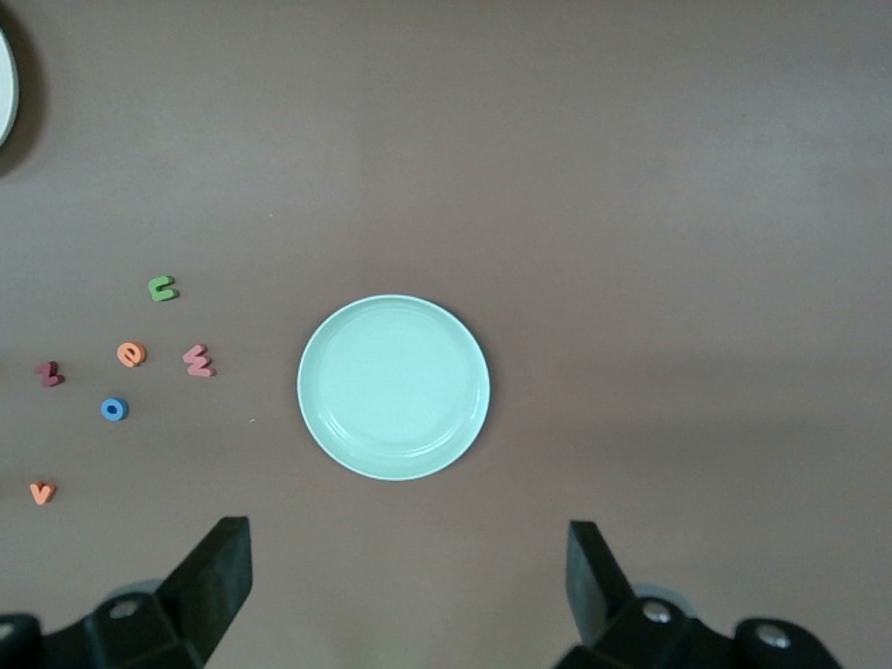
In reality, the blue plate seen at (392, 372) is 20.0 cm wide.
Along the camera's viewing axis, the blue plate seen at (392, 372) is 57.4 cm out.
